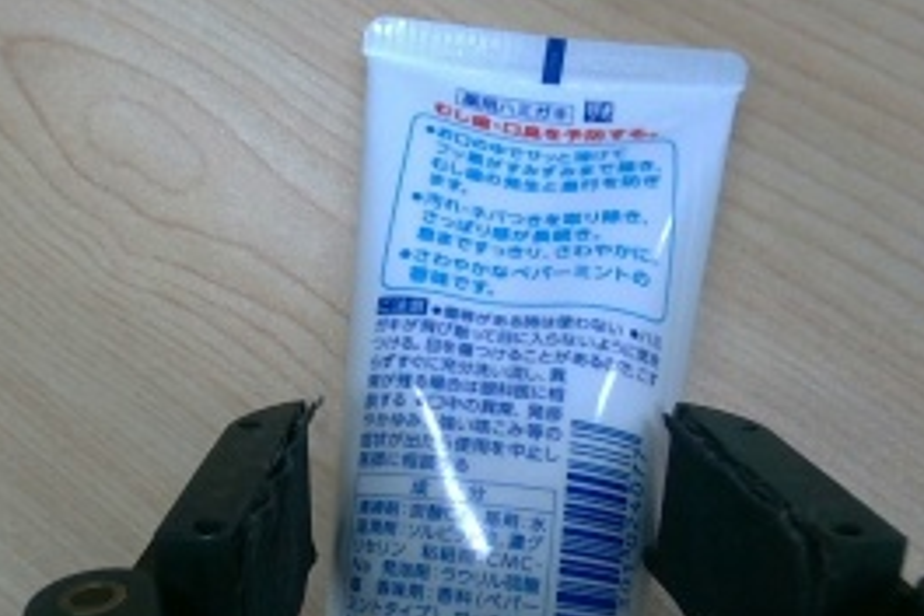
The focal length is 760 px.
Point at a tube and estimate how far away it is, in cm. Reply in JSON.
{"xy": [544, 138], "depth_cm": 12.0}
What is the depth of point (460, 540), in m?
0.095
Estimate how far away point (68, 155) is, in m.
0.133
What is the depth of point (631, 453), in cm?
10.0
